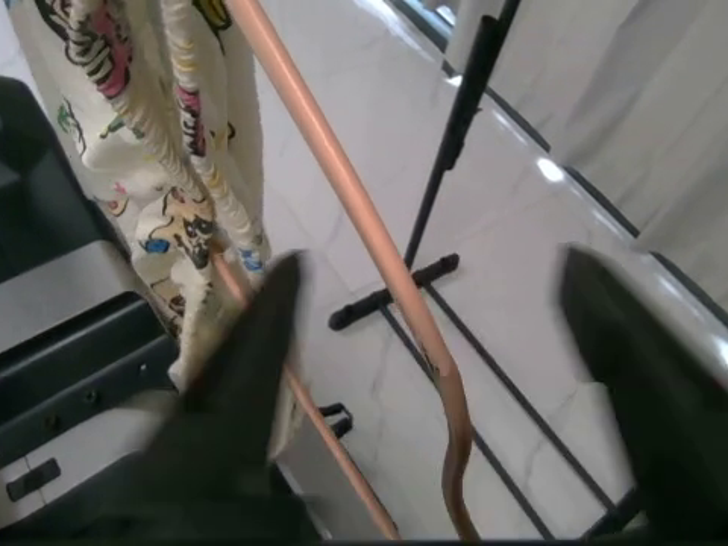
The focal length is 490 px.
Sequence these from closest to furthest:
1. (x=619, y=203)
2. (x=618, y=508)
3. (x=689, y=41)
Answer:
1. (x=618, y=508)
2. (x=689, y=41)
3. (x=619, y=203)

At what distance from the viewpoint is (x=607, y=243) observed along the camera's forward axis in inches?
58.48

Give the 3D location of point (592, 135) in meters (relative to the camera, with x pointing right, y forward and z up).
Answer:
(0.721, 1.506, 0.434)

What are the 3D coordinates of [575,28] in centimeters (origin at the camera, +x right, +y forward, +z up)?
(63.2, 142.2, 73.1)

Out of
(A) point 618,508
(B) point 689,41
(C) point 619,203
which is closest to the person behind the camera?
(A) point 618,508

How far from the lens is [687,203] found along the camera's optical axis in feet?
4.356

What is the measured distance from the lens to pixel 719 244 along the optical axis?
1326 millimetres

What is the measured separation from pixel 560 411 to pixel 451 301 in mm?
386

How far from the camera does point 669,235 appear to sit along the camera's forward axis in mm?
1408

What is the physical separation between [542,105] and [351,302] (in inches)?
38.32

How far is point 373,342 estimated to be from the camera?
1.204m

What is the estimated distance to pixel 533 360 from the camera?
1242 mm

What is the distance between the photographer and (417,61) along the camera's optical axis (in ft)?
6.103

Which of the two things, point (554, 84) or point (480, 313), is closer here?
point (480, 313)

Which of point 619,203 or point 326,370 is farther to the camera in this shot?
point 619,203

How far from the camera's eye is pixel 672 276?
1444 millimetres

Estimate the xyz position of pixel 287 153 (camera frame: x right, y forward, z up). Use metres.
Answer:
(-0.227, 1.492, 0.357)

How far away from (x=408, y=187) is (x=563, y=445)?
836 millimetres

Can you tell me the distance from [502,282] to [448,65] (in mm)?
925

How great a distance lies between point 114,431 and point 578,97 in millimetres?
1562

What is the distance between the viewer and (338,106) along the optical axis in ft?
5.446

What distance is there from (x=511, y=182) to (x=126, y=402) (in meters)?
1.446

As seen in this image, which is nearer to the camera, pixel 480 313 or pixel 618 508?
pixel 618 508
